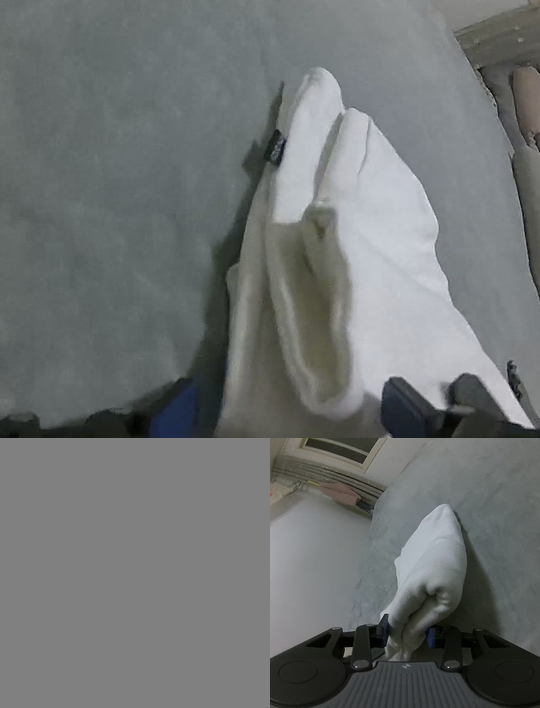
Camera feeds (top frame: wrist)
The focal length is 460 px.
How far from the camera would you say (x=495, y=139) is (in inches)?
47.85

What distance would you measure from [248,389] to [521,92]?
2.507m

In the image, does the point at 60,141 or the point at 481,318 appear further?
the point at 481,318

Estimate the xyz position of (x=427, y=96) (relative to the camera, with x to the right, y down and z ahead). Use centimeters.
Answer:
(22.8, -18.5, 62.9)

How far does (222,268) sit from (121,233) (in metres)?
0.050

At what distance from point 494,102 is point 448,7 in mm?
696

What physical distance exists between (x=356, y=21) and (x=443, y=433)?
18.34 inches

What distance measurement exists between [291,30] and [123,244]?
23.8 centimetres

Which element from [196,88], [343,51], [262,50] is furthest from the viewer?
[343,51]

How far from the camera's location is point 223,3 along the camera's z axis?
262mm

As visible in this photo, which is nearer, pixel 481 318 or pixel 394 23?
pixel 481 318

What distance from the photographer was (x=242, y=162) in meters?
0.227

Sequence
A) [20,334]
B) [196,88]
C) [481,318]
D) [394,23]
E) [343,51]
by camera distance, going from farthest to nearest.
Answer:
[394,23], [481,318], [343,51], [196,88], [20,334]

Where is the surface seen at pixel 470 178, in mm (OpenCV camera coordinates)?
(325, -74, 694)

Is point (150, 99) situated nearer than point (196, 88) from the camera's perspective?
Yes

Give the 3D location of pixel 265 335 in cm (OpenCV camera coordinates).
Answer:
(-0.2, 4.1, 15.7)

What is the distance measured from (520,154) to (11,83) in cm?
163.0

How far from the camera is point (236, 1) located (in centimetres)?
27.5

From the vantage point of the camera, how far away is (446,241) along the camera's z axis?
1.540 ft

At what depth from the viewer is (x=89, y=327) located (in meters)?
0.133

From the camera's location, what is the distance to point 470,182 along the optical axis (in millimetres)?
675

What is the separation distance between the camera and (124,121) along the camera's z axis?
0.173m

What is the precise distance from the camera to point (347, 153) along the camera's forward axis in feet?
0.772
